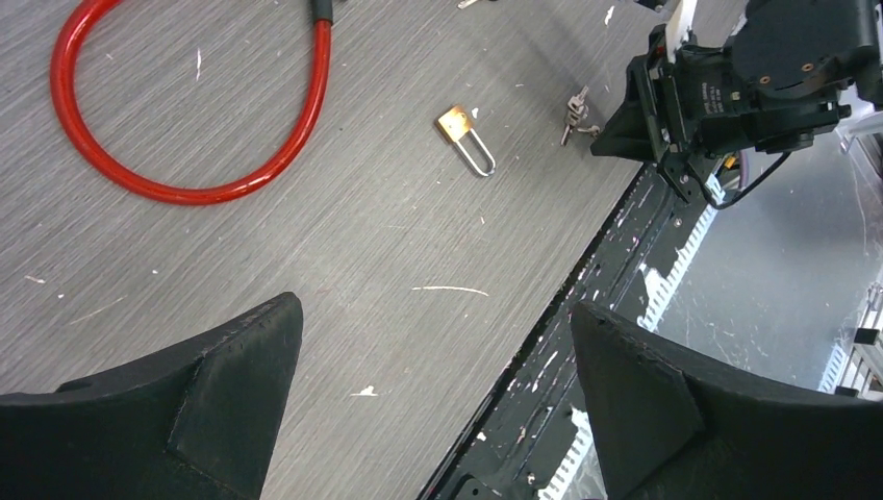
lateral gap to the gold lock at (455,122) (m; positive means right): 0.016
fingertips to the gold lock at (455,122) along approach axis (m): 0.281
